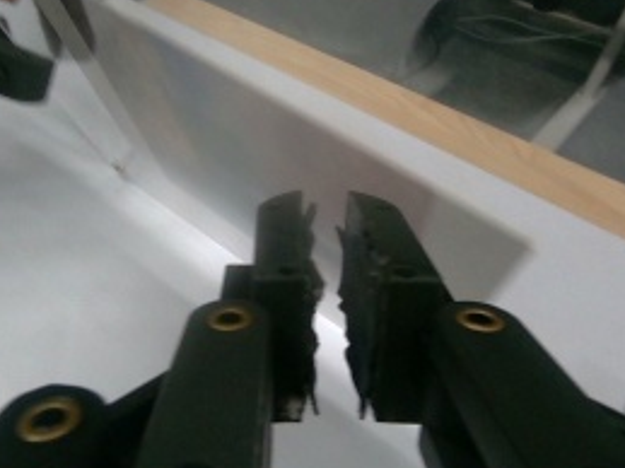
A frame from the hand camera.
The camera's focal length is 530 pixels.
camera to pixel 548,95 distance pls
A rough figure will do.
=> 167 centimetres.
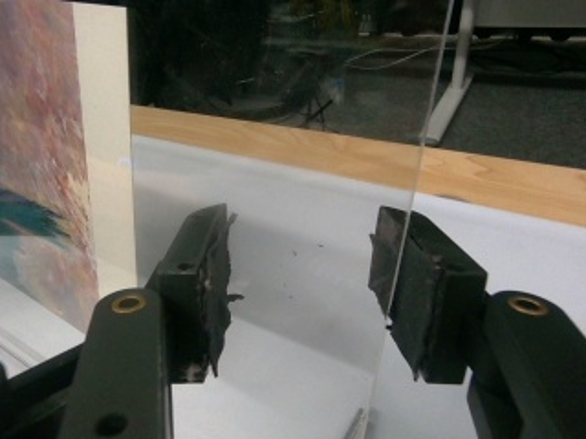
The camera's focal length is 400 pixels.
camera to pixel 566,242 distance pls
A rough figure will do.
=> 26 centimetres.
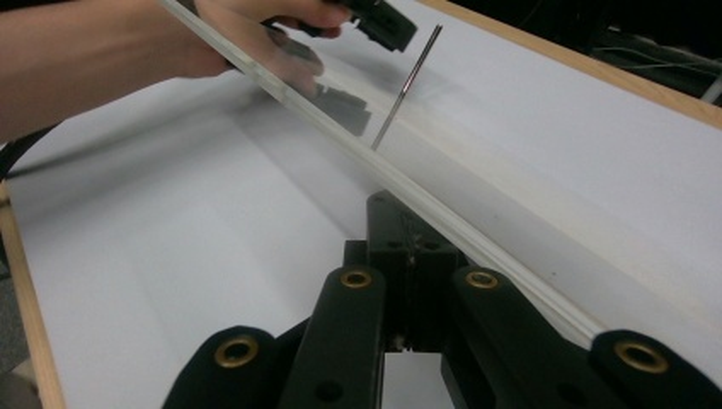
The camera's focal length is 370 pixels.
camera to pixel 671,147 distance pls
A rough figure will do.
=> 31 centimetres.
